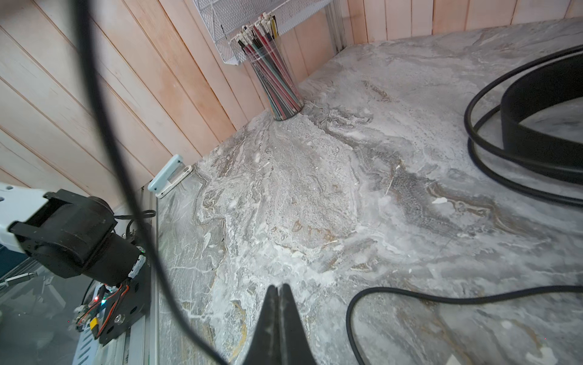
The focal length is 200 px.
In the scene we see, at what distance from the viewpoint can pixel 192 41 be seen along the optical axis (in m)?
0.534

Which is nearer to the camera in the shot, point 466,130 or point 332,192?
point 466,130

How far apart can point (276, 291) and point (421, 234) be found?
17.4 centimetres

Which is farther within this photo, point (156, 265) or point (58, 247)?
point (156, 265)

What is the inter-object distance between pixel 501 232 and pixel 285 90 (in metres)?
0.400

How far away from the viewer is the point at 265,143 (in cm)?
45.6

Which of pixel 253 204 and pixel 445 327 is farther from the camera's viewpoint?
pixel 253 204

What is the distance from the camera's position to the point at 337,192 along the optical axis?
0.273 meters

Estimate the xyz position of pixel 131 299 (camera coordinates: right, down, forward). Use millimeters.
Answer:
(-210, 163, 294)

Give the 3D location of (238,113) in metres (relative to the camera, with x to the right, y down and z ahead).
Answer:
(-0.125, -0.196, 0.659)

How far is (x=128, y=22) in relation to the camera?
1.532 ft

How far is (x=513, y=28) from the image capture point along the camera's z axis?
13.41 inches

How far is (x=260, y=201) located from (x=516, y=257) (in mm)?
274

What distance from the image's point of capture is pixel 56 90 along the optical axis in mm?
453

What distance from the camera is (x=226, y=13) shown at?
510 millimetres

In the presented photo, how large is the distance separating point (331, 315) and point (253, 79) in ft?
2.043

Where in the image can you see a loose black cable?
[393, 289]

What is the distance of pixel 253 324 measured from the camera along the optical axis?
20.8 cm
